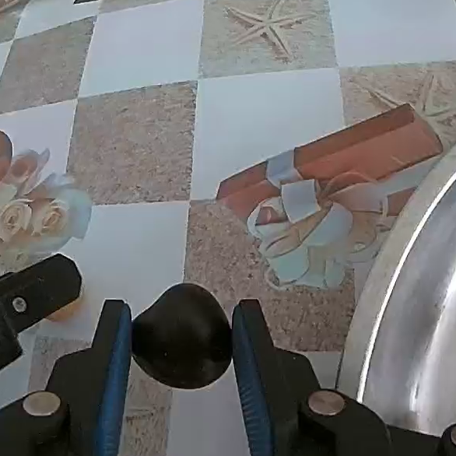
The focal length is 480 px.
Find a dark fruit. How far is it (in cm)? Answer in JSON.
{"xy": [180, 346], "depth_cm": 11.8}
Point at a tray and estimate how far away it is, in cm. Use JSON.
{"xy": [435, 233], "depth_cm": 13.5}
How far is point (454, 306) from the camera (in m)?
0.14
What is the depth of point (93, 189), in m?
0.22
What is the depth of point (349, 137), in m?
0.19
